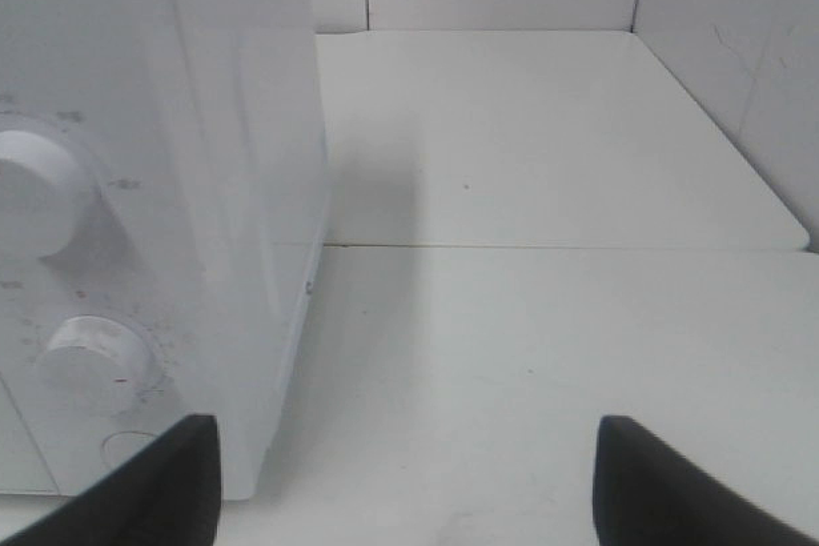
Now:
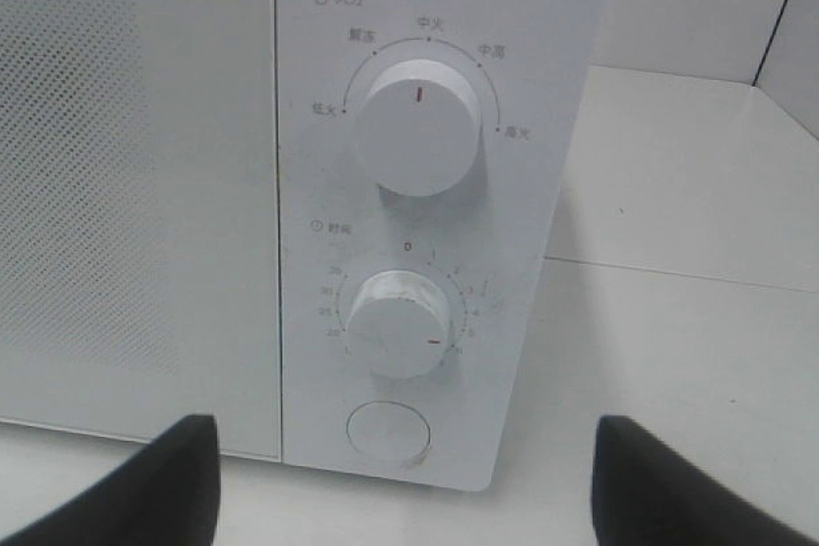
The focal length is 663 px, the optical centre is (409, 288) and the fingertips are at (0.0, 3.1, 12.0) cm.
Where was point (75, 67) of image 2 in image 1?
out of view
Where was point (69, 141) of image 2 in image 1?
out of view
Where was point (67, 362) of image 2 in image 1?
out of view
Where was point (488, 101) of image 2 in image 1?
[90, 160]
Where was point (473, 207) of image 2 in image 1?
[123, 253]
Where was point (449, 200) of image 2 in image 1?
[98, 249]
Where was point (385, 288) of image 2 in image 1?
[61, 337]
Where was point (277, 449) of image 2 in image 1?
[50, 483]
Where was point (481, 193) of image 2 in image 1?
[125, 240]
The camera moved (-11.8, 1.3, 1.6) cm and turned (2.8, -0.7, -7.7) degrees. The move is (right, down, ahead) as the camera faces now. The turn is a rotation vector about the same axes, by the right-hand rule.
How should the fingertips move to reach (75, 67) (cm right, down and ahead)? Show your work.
Same point in image 1: out of view, so can't triangulate
Estimated depth: about 21.5 cm
Right of the camera = (x - centre x) * depth / focal length = (75 - 409) * 21.5 / 663 = -10.8 cm
Down from the camera = (y - centre y) * depth / focal length = (67 - 288) * 21.5 / 663 = -7.2 cm
From the fingertips = (right, down, depth) - fingertips = (-10.8, -7.2, 21.5) - (0.0, 3.1, 12.0) = (-10.8, -10.3, 9.5) cm
Would the fingertips close on that exact spot? no
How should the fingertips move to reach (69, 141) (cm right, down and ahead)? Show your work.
Same point in image 1: out of view, so can't triangulate
Estimated depth: about 23.0 cm
Right of the camera: about -11.6 cm
Down from the camera: about -5.0 cm
From the fingertips = (right, down, depth) - fingertips = (-11.6, -5.0, 23.0) - (0.0, 3.1, 12.0) = (-11.6, -8.1, 11.0) cm
Would the fingertips close on that exact spot? no
